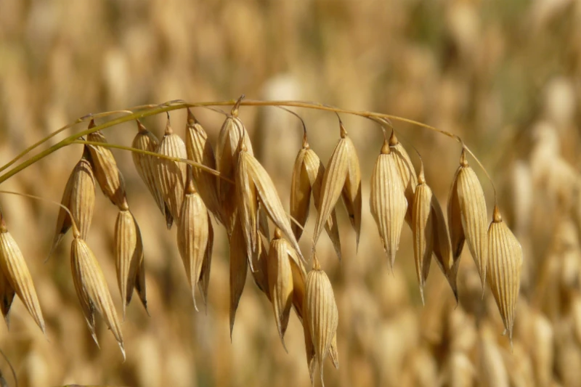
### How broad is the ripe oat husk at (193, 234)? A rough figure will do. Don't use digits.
five millimetres

